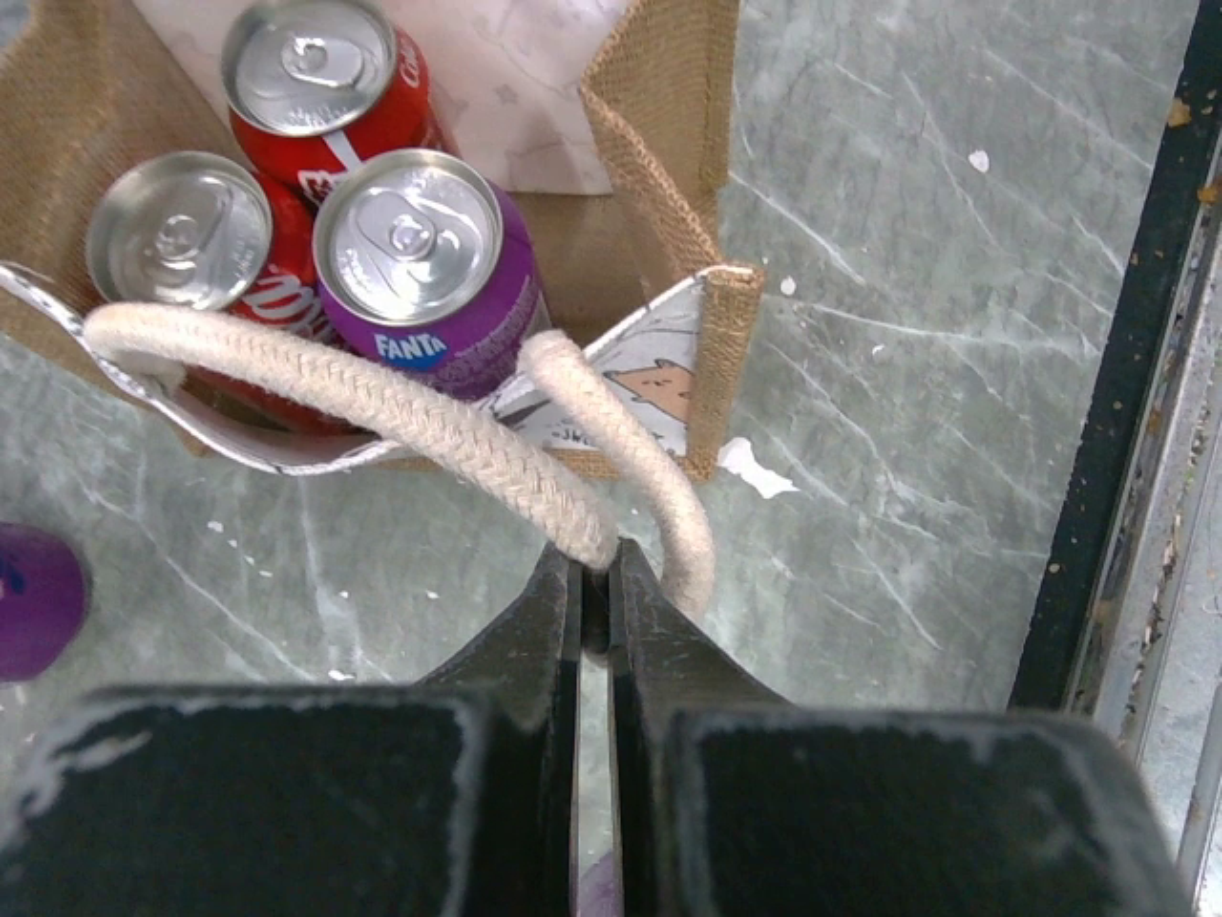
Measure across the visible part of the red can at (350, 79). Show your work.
True size ≈ 6.1 cm
Edges: (233, 125), (420, 52)
Size in the image = √((420 - 233)² + (125 - 52)²) = 201 px
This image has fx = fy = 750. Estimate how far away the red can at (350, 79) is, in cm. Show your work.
Depth = focal length · true size / size in the image = 750 · 6.1 / 201 = 22.8 cm
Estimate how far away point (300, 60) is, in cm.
22.2
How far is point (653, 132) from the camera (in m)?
0.206
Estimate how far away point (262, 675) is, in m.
0.300
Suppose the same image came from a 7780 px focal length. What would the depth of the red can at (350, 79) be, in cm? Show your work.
Depth = focal length · true size / size in the image = 7780 · 6.1 / 201 = 236.1 cm
